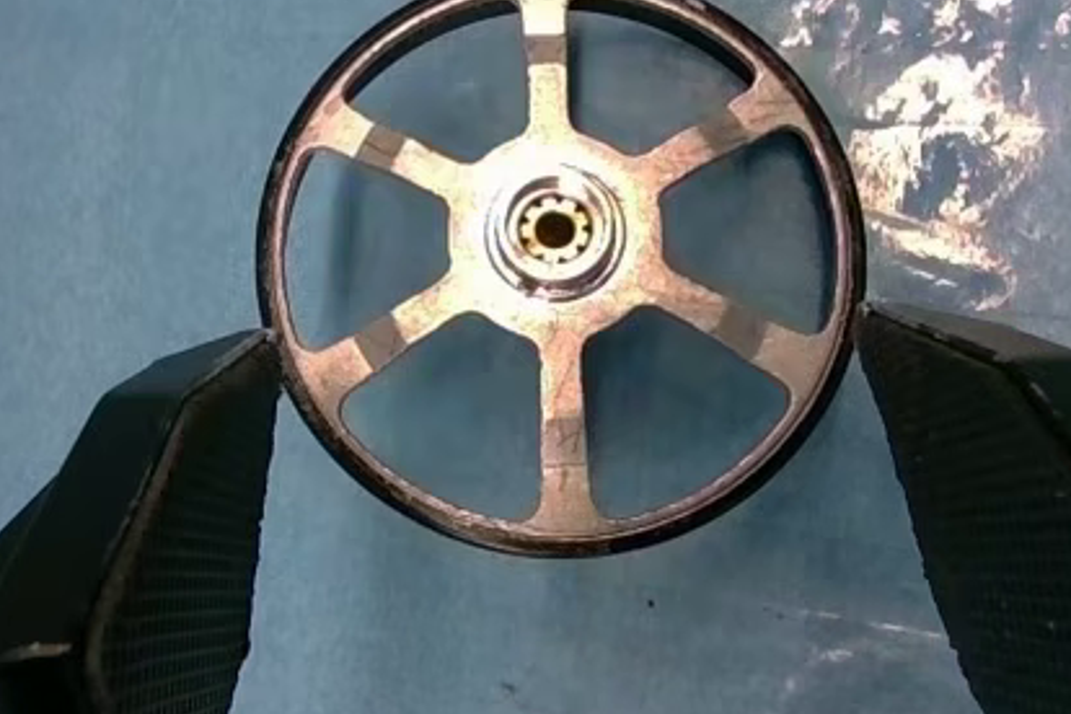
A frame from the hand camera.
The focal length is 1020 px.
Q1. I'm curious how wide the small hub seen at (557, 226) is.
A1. 0.7 inches

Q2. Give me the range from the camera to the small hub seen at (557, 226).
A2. 5.2 inches

